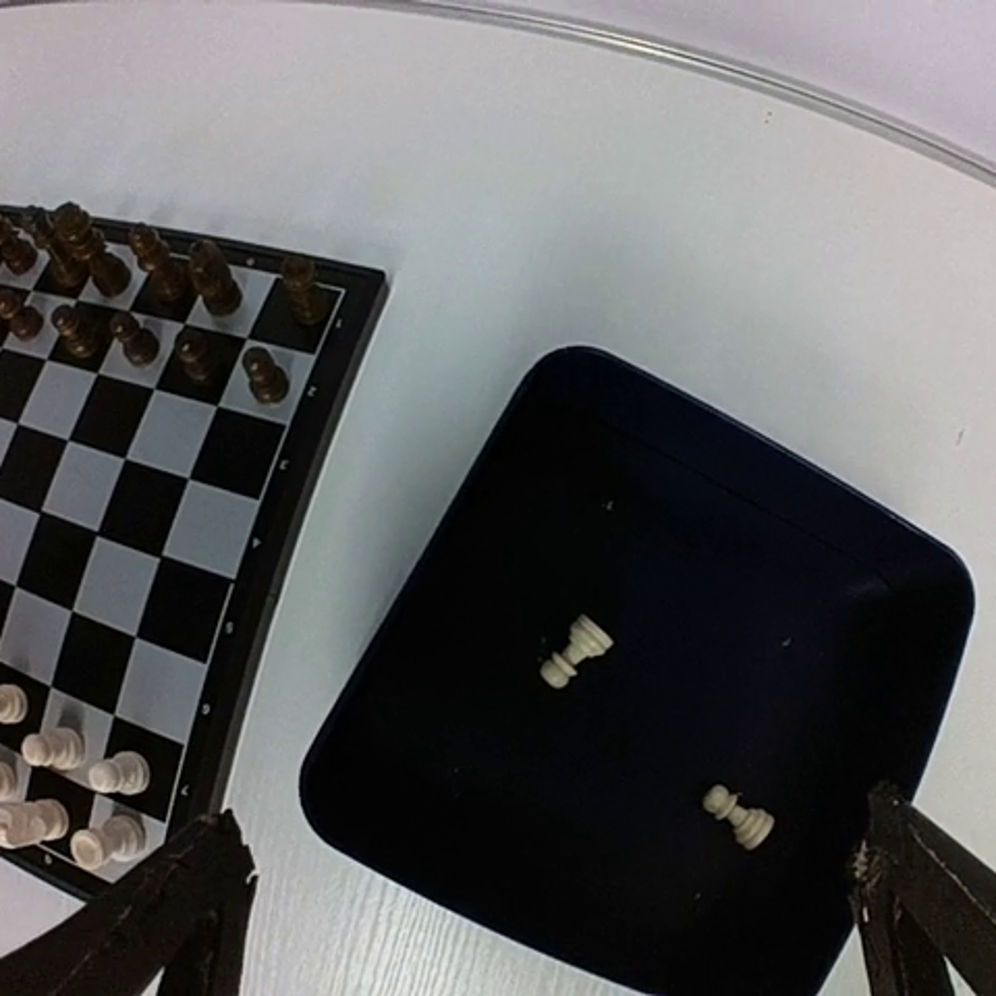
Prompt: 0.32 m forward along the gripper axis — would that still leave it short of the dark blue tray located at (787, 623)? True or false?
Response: false

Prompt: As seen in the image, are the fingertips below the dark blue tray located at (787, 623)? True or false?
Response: true

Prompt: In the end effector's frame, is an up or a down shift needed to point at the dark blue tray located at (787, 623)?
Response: down

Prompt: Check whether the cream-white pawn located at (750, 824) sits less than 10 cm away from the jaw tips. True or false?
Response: false

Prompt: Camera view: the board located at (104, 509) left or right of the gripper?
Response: left

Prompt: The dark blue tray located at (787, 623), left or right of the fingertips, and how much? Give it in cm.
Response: 10 cm to the right

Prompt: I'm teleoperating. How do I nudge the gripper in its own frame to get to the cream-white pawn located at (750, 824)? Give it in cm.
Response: 8 cm to the right; 13 cm down; 10 cm forward

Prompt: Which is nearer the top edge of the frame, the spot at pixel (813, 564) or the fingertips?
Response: the spot at pixel (813, 564)

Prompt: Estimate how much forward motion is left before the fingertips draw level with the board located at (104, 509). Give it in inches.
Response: 6 in

